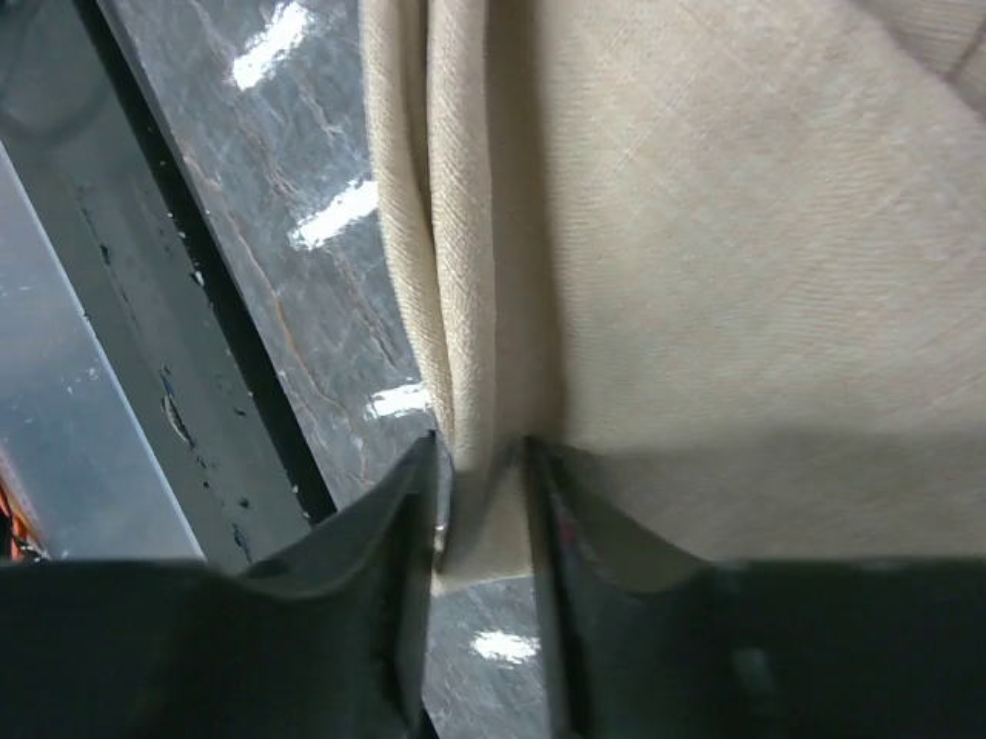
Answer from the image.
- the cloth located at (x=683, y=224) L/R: Right.
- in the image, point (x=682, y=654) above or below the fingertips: Below.
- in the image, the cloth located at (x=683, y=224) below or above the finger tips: Above.
